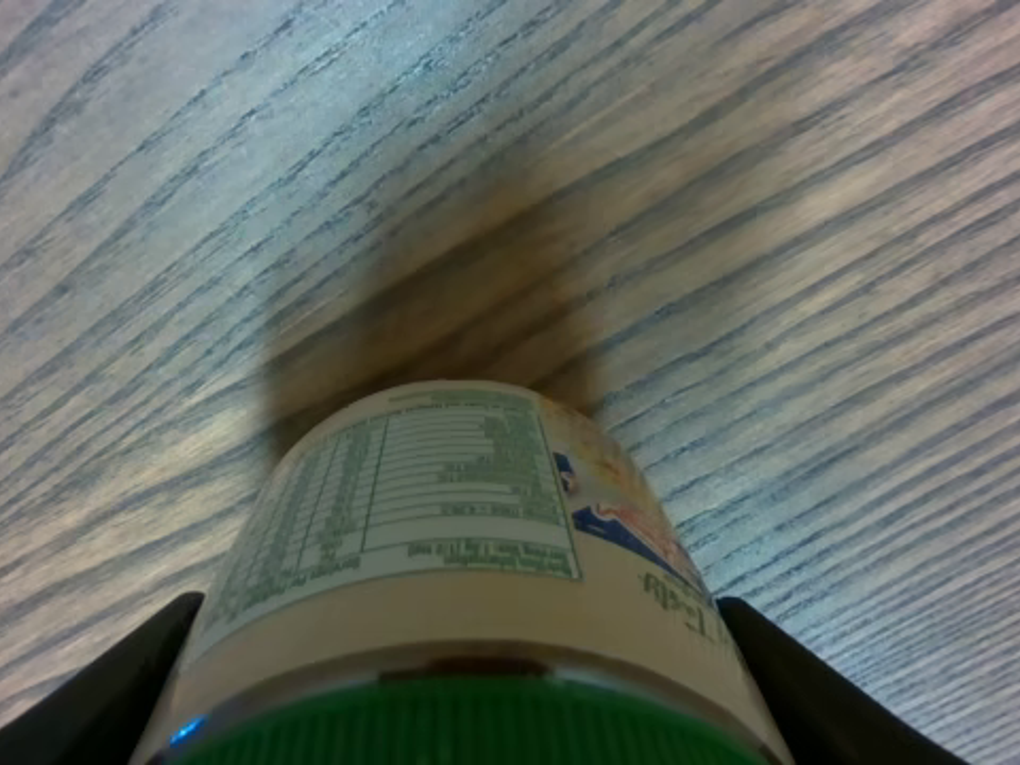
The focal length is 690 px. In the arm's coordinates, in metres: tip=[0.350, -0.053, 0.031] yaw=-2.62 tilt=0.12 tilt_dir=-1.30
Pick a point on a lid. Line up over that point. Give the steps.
Lid: at (464, 721)
Spot straight below the gripper: (472, 502)
Error right in the picture ~ -0.002 m
Error up in the picture ~ 0.020 m (measured parallel to the ground, though from here the point appears below the landing spot)
Picture right, in the arm's axes = (cos(yaw), sin(yaw)) = (cos(-2.62), sin(-2.62)) = (-0.867, -0.498)
Picture up, in the arm's axes = (-sin(yaw), cos(yaw)) = (0.498, -0.867)
Move = error right * picture right + error up * picture up = -0.002 * (-0.867, -0.498) + 0.020 * (0.498, -0.867) = (0.012, -0.016) m
Target = tip + move = (0.350, -0.053) + (0.012, -0.016) = (0.362, -0.069) m
Length of the move = sqrt(0.012**2 + (-0.016)**2) = 0.02000 m
Already lined up (within 0.02 m)? 0.02000 >= 0.02, so no
